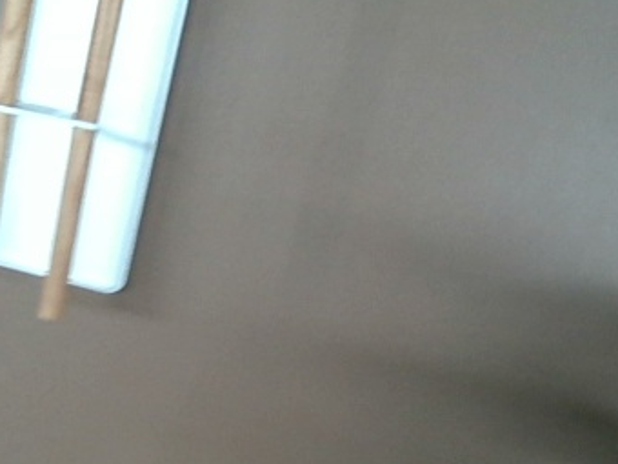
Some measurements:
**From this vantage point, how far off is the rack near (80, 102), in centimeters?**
40.0 cm.

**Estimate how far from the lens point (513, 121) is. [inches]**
20.2 in or so.

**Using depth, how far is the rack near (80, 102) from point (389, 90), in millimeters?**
Looks like 217 mm.

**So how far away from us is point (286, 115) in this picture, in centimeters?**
Roughly 50.6 cm from the viewpoint.

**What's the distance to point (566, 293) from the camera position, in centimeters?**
53.1 cm or so.

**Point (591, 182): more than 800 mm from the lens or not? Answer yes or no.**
No

